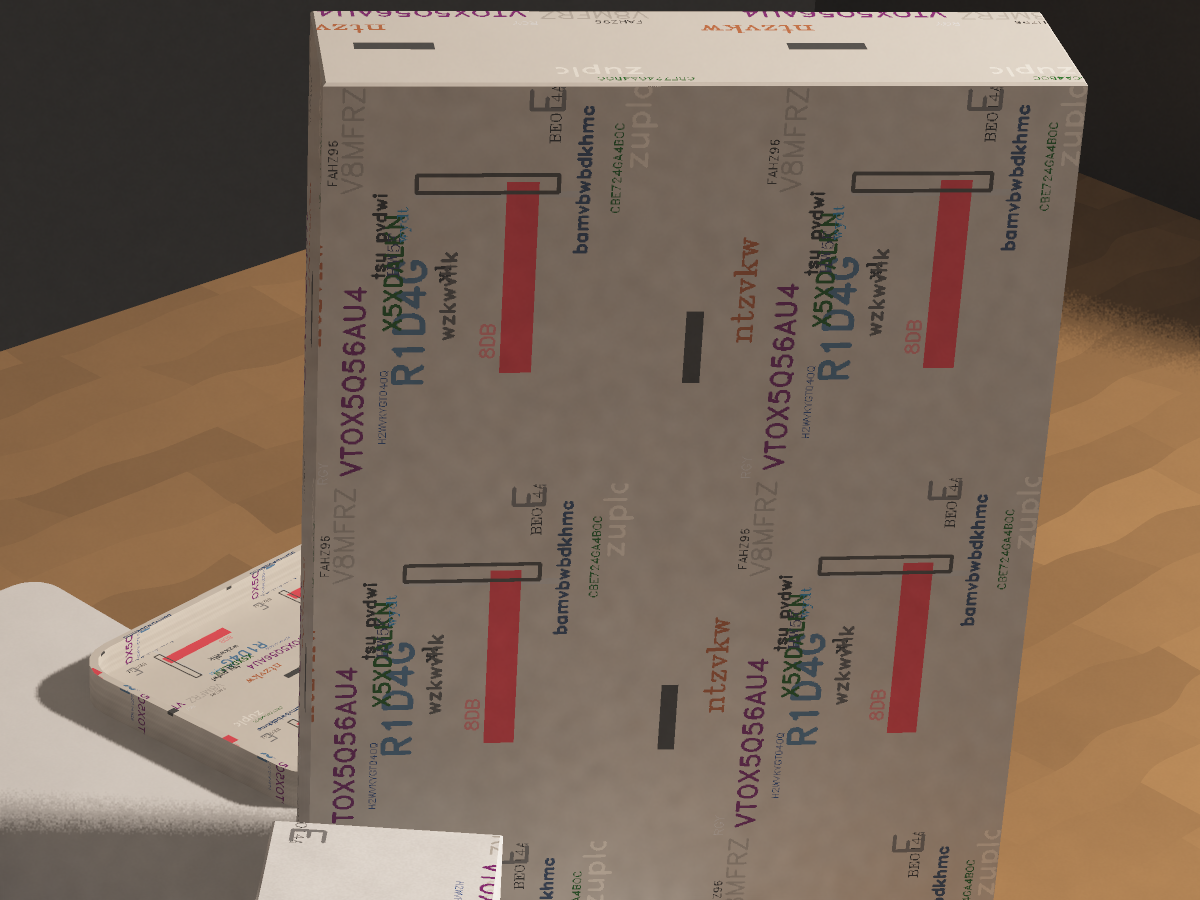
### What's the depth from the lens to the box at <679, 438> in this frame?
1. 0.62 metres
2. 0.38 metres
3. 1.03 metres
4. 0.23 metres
3. 1.03 metres

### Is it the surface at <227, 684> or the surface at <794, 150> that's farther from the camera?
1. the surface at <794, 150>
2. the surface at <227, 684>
2. the surface at <227, 684>

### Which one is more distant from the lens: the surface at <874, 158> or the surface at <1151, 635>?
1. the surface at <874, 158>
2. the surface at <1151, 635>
2. the surface at <1151, 635>

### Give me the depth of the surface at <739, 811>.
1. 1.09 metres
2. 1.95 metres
1. 1.09 metres

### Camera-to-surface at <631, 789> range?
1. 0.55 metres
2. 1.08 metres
2. 1.08 metres

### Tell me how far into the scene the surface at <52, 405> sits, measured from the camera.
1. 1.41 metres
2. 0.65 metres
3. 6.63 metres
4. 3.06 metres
1. 1.41 metres

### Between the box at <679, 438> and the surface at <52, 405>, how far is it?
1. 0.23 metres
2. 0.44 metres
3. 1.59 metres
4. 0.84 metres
2. 0.44 metres

